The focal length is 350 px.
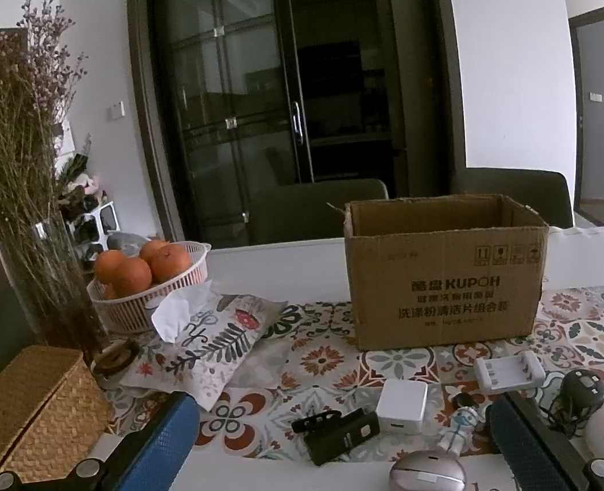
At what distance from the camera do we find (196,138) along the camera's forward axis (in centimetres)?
175.2

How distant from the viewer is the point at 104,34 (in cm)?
149.0

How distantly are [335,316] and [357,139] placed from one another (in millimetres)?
1364

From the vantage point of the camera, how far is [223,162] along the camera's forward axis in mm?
1777

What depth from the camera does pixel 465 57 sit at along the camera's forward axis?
126.0cm

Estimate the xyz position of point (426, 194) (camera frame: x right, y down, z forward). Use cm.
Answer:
(63.7, -27.4, 173.9)

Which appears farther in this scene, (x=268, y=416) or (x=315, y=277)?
(x=315, y=277)

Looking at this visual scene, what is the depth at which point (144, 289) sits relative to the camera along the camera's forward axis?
530mm

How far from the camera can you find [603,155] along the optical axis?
2.529m

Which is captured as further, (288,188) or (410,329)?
(288,188)

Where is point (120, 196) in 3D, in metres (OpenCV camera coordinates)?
(-1.037, -0.304, 1.817)

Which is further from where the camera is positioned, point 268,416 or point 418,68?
point 418,68

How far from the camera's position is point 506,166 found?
139.9 cm

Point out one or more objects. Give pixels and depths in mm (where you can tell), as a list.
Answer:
- fabric tissue pouch [205,340]: 390 mm
- white cube adapter [402,408]: 289 mm
- wicker box [18,423]
- open cardboard box [445,277]: 349 mm
- white battery charger [509,374]: 311 mm
- silver oval case [427,476]: 209 mm

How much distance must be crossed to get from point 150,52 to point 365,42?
3.632ft

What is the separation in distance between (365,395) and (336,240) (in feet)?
1.580

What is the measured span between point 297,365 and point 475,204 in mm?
324

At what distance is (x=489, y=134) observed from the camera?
4.473 ft
